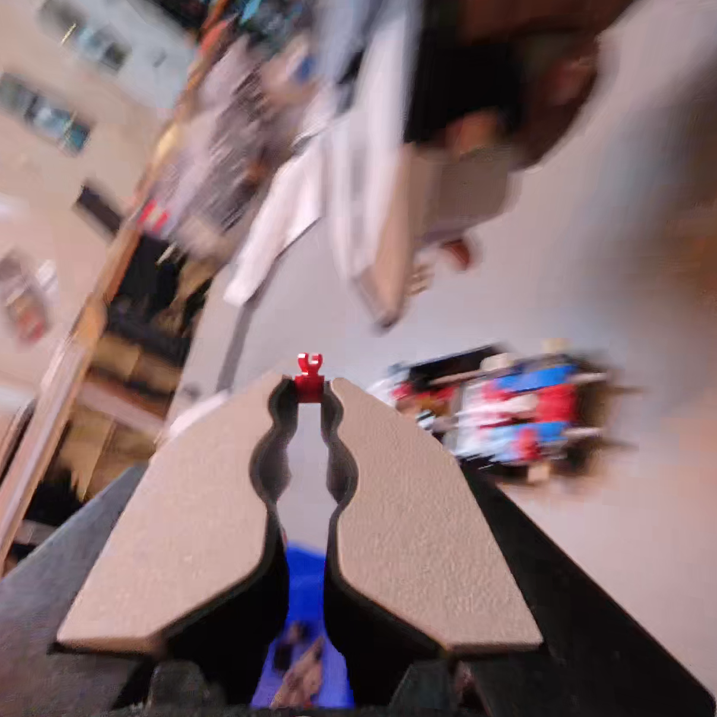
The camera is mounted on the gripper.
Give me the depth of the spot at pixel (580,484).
The spot at pixel (580,484) sits about 7.5 inches away.
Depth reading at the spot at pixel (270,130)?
Maybe 26.8 inches.
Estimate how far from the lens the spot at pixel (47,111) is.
181.8 inches.
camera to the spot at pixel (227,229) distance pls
Estimated at 27.7 inches.
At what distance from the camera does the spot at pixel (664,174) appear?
Estimated at 9.2 inches.
